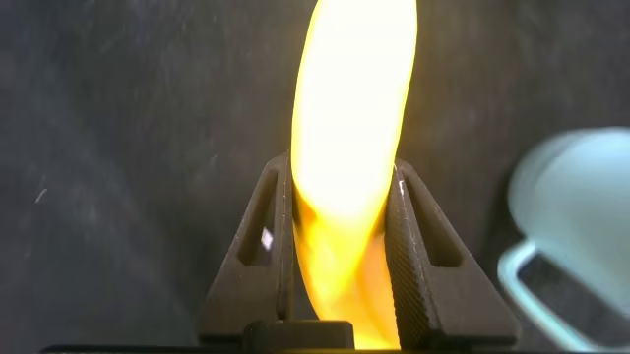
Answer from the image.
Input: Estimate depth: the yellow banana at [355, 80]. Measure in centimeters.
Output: 9 centimeters
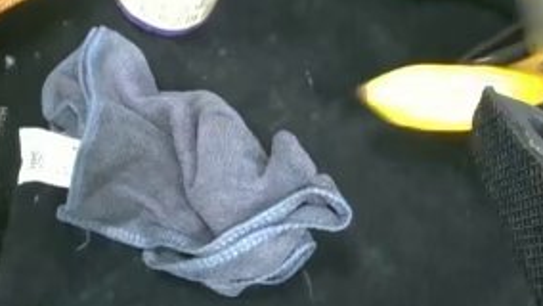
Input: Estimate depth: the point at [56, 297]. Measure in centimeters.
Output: 28 centimeters
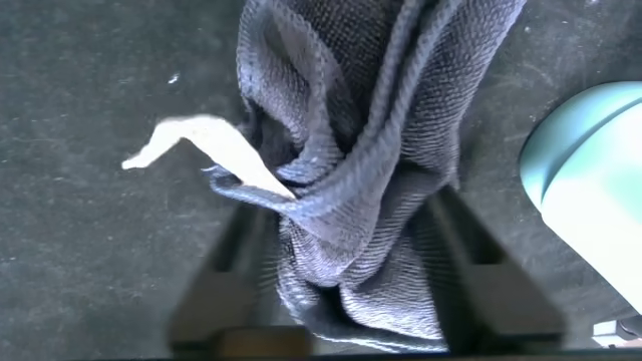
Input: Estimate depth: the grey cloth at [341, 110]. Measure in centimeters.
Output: 9 centimeters
